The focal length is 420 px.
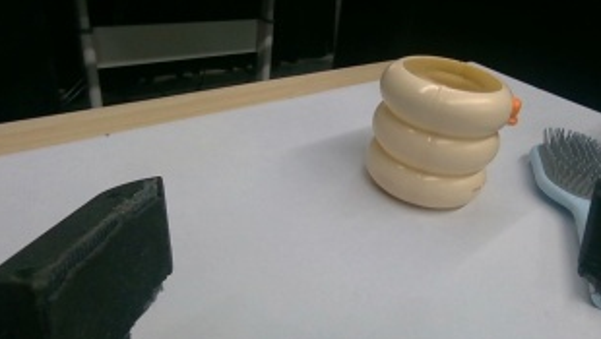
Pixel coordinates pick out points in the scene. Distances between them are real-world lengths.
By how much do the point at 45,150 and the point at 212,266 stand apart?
0.184 metres

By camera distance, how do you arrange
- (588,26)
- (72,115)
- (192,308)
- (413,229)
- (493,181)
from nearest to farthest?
(192,308), (413,229), (493,181), (72,115), (588,26)

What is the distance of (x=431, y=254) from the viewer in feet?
0.944

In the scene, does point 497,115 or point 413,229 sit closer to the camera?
point 497,115

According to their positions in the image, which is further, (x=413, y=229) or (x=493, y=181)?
(x=493, y=181)

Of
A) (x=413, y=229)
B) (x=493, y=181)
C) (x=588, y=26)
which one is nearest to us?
(x=413, y=229)

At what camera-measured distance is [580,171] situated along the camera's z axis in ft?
1.183

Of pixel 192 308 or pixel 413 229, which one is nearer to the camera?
pixel 192 308

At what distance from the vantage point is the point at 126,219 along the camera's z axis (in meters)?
0.075

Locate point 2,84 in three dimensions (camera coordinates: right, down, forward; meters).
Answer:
(-0.829, -0.240, 1.246)

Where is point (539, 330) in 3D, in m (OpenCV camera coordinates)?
(0.144, 0.097, 0.240)

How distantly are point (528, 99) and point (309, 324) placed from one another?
1.731 feet

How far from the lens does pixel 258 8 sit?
197.5 centimetres

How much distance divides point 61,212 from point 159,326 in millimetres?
118

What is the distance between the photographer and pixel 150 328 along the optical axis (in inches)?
8.62

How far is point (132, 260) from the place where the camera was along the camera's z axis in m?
0.076

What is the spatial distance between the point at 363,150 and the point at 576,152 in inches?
8.18

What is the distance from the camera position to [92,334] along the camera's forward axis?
2.59 inches

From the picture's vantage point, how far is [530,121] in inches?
20.53

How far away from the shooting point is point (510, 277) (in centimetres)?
27.5

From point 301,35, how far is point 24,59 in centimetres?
152.2

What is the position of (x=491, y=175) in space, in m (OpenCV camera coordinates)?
(0.184, 0.006, 0.391)

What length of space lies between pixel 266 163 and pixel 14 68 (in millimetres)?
1194
